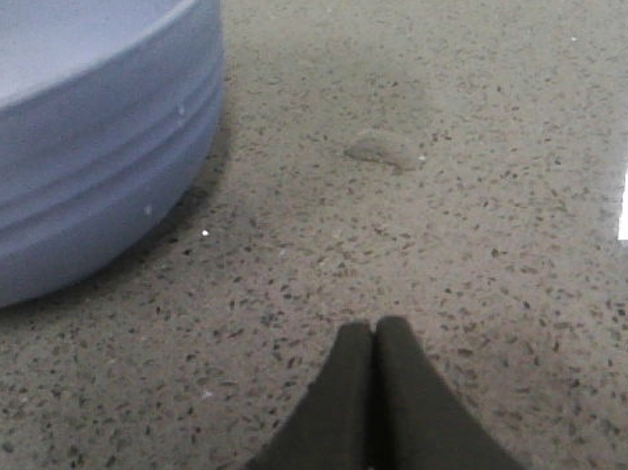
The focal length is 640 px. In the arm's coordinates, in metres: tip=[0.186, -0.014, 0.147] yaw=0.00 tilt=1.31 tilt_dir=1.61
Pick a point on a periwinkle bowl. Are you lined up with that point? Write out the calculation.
Periwinkle bowl: pixel (58, 88)
Spot straight below the gripper: (404, 461)
Error right in the image ~ -0.061 m
Error up in the image ~ 0.047 m
Image right, in the arm's axes = (cos(yaw), sin(yaw)) = (cos(0.00), sin(0.00)) = (1.000, 0.000)
Image up, in the arm's axes = (-sin(yaw), cos(yaw)) = (0.000, 1.000)
Move = error right * image right + error up * image up = -0.061 * (1.000, 0.000) + 0.047 * (0.000, 1.000) = (-0.061, 0.047) m
Goal = tip + move = (0.186, -0.014) + (-0.061, 0.047) = (0.125, 0.033) m
Length of the move = sqrt((-0.061)**2 + 0.047**2) = 0.077 m
Lined up (within 0.02 m)? 0.077 >= 0.02, so no
